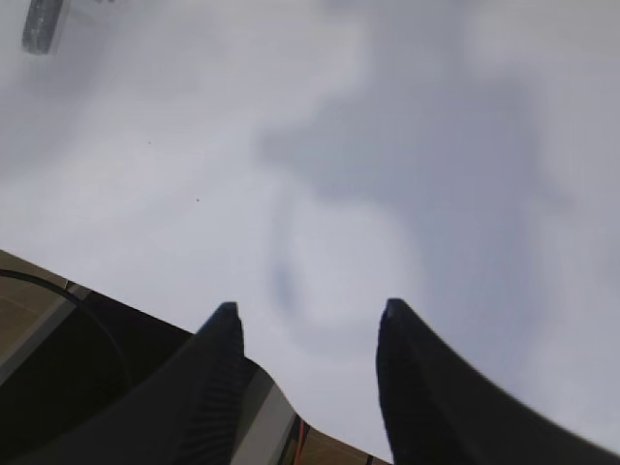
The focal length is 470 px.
**Question:** Work out how far pixel 375,107 is from the camera's viewpoint. Report lengths in centimetres. No need to be exact.
**Answer:** 29

**Question:** Work out how far pixel 331,215 is from the camera's viewpoint. Report lengths in centimetres. No need to be exact.
**Answer:** 30

**Question:** Work out how far pixel 557,261 is from the camera's viewpoint. Report lengths in centimetres. No need to be exact.
**Answer:** 29

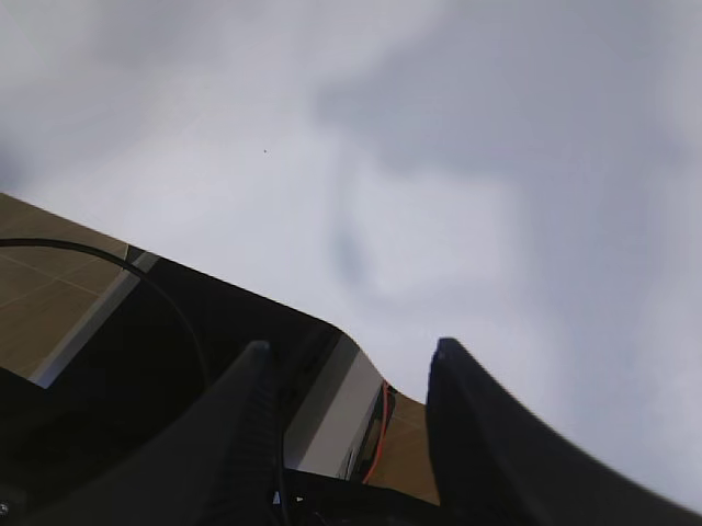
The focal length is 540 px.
**Question:** Work out how far pixel 161,441 is from the camera's viewpoint. Report lengths in centimetres. No need to be exact.
**Answer:** 8

**Question:** Work out how far pixel 573,284 is from the camera's viewpoint. Report lengths in centimetres. No need to be exact.
**Answer:** 29

**Question:** Work out how far pixel 578,250 is from the camera's viewpoint. Report lengths in centimetres. No need to be exact.
**Answer:** 29

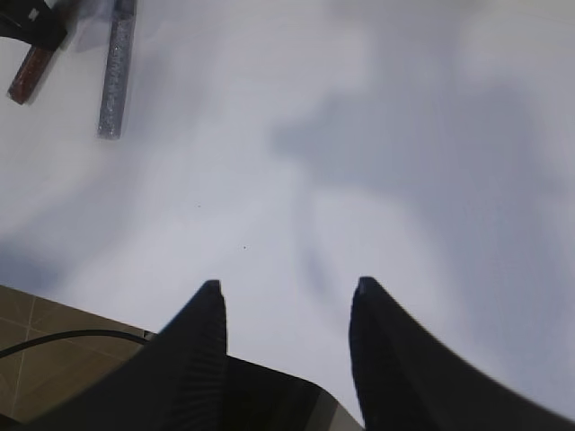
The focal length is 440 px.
**Question:** Work out how far pixel 39,399 is from the camera's viewpoint. Report lengths in centimetres. No need to be exact.
**Answer:** 123

**Question:** Work out how far pixel 459,269 is from the camera's viewpoint. Report lengths in centimetres. No need to be exact.
**Answer:** 30

**Question:** Work out how far pixel 11,214 is from the camera's viewpoint. Report lengths in centimetres. No need to be exact.
**Answer:** 38

